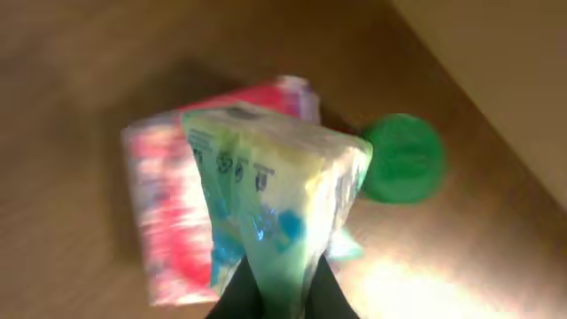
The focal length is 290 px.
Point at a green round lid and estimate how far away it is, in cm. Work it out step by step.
Location: (403, 159)
Endpoints: (403, 113), (403, 203)
Apparent span = 203 − 113 = 90 px
True span ≈ 6.7 cm
Depth = focal length × true span ÷ apparent span = 290 × 6.7 ÷ 90 = 21.6 cm
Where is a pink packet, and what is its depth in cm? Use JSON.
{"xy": [164, 221], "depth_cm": 18.9}
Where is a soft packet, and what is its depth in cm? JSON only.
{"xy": [275, 195], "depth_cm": 6.6}
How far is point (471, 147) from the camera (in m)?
0.334
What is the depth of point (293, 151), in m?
0.066
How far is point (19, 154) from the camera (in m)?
0.223
